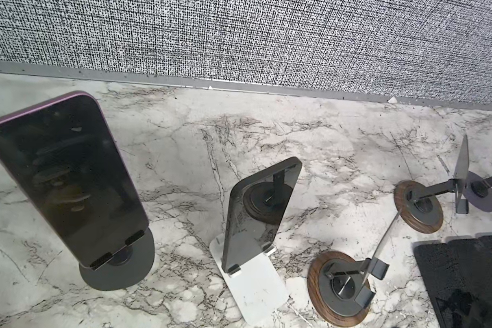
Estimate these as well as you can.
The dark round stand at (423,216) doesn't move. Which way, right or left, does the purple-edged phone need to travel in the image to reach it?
Right

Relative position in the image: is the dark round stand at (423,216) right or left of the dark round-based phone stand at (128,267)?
Right

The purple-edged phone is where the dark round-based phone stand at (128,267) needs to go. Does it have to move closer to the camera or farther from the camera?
Closer

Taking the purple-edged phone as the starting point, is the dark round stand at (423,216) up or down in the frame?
Down

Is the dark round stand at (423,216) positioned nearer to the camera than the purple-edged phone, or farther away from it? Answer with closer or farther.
Farther

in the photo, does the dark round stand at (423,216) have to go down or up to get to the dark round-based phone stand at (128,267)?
Down

